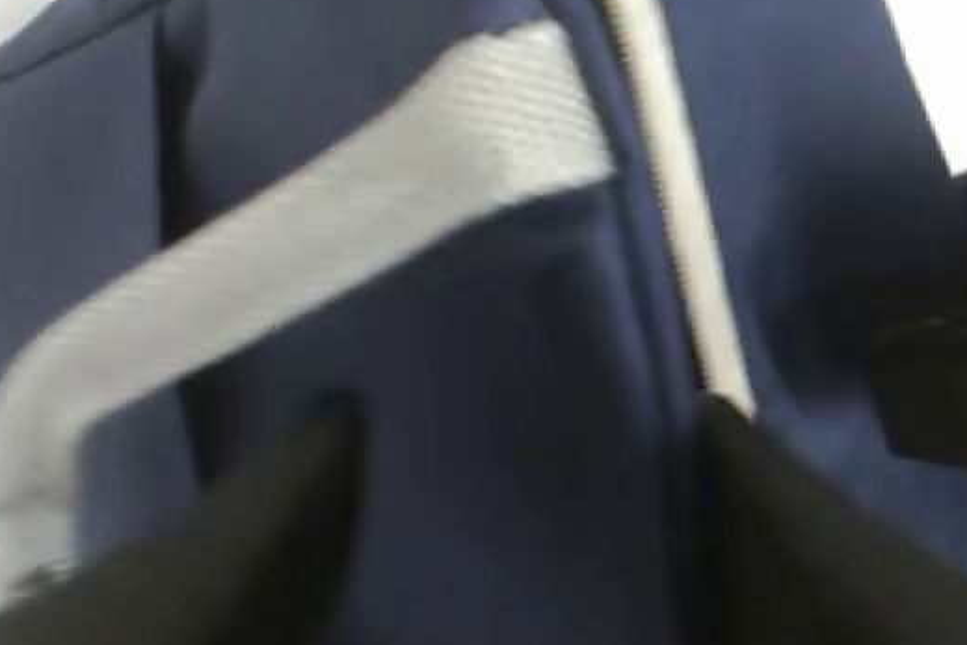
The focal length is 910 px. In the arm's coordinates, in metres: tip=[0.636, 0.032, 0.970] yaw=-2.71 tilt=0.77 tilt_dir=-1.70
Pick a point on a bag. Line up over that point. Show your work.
Bag: pixel (516, 134)
Going straight down, the gripper lands at: (530, 480)
Offset right in the image ≈ -0.018 m
Offset up in the image ≈ 0.035 m
Image right, in the arm's axes = (cos(yaw), sin(yaw)) = (cos(-2.71), sin(-2.71)) = (-0.908, -0.418)
Image up, in the arm's axes = (-sin(yaw), cos(yaw)) = (0.418, -0.908)
Move = offset right × image right + offset up × image up = -0.018 × (-0.908, -0.418) + 0.035 × (0.418, -0.908) = (0.031, -0.024) m
Target = tip + move = (0.636, 0.032) + (0.031, -0.024) = (0.667, 0.008) m
Length of the move = √(0.031² + (-0.024)²) = 0.039 m
Lined up before moving (within 0.02 m)? 0.039 ≥ 0.02, so no
